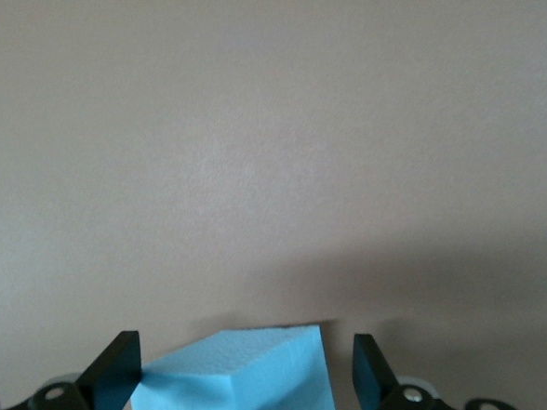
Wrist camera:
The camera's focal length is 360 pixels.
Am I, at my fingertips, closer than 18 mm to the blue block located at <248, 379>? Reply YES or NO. NO
